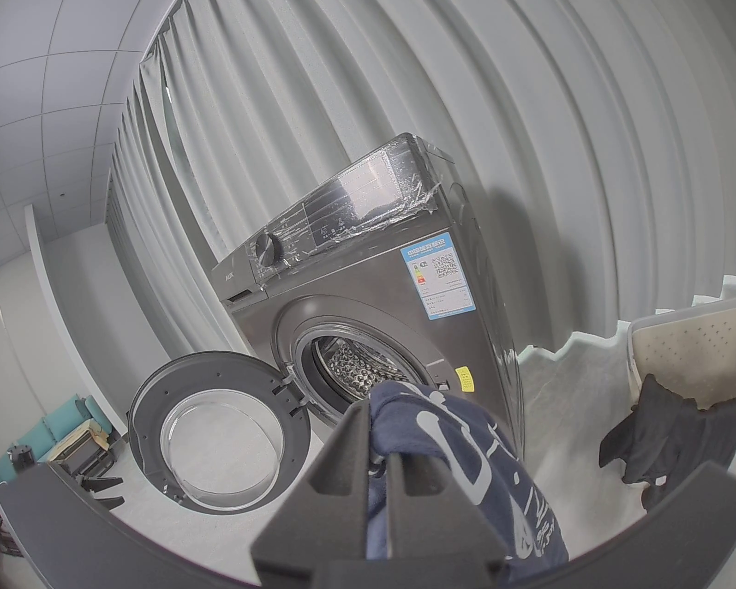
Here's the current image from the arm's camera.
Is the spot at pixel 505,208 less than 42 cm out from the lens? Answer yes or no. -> No.
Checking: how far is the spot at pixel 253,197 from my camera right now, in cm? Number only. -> 110.9
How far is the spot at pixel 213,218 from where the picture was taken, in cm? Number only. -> 125.2
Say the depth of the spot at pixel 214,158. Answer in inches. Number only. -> 41.6
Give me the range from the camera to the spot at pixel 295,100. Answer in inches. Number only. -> 30.6
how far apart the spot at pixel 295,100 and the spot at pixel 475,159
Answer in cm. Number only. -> 75.3
